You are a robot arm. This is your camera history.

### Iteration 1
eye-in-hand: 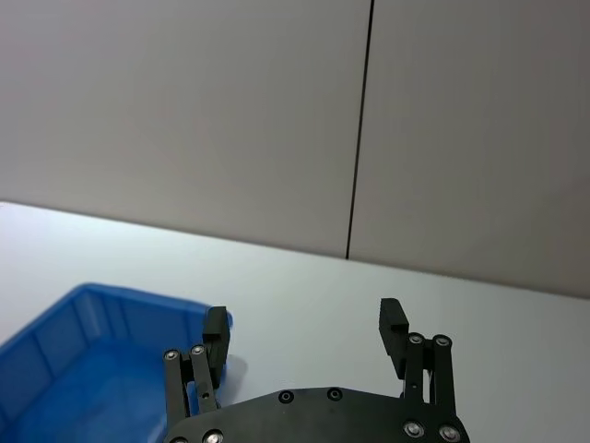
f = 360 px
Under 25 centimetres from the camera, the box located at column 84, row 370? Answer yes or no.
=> no
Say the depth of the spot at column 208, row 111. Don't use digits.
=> fifty-three centimetres
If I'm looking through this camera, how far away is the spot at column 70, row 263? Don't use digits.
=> fifty-four centimetres
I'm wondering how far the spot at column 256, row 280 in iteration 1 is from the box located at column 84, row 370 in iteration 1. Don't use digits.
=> twenty-three centimetres
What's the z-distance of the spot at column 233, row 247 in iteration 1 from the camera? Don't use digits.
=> fifty-nine centimetres

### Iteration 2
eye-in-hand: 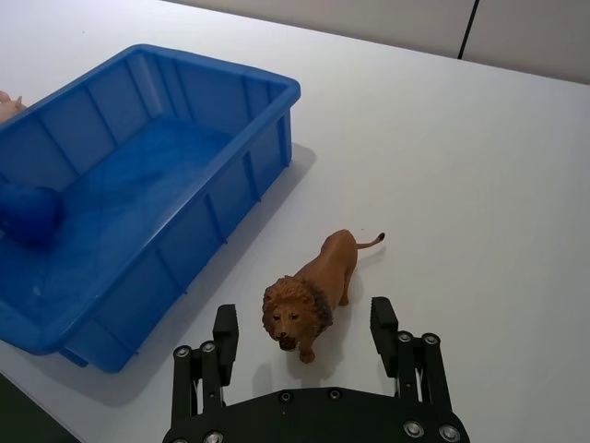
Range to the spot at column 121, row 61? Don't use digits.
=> thirty-two centimetres
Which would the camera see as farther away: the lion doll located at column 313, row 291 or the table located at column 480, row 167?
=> the table
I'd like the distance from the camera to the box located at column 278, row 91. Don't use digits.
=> twenty-nine centimetres
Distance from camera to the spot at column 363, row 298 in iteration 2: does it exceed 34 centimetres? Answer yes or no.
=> no
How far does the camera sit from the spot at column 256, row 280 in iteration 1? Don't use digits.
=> fifty-two centimetres
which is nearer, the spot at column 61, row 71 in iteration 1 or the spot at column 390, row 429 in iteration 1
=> the spot at column 390, row 429 in iteration 1
